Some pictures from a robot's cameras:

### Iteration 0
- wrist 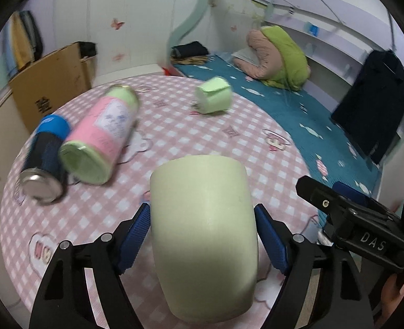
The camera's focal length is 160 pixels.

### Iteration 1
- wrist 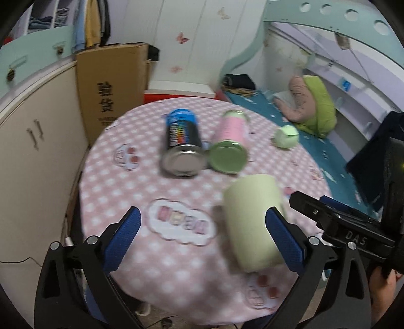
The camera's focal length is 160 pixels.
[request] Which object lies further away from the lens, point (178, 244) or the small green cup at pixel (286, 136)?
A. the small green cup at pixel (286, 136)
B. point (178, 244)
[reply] A
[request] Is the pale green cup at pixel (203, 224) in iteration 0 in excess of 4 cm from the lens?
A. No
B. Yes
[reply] B
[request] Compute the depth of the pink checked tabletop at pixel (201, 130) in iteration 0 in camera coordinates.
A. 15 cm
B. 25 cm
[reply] B
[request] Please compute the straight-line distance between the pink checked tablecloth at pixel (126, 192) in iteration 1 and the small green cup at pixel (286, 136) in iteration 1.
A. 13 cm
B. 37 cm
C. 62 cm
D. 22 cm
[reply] B
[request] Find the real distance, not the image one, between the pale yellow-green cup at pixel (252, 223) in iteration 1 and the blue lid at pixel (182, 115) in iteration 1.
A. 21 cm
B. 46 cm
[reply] A
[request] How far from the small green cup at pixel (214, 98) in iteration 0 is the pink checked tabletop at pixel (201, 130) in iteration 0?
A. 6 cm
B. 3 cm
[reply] A
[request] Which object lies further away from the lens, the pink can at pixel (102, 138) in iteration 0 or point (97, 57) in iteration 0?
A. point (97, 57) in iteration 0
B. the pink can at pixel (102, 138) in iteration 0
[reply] A
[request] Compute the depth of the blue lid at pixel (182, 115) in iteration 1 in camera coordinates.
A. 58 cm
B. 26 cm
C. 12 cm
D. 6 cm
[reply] B
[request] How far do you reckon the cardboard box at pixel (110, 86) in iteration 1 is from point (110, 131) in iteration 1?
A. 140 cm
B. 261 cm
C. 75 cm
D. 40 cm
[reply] C
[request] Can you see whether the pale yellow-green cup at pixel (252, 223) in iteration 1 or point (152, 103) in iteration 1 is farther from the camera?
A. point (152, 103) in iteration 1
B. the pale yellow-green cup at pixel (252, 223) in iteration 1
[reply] A
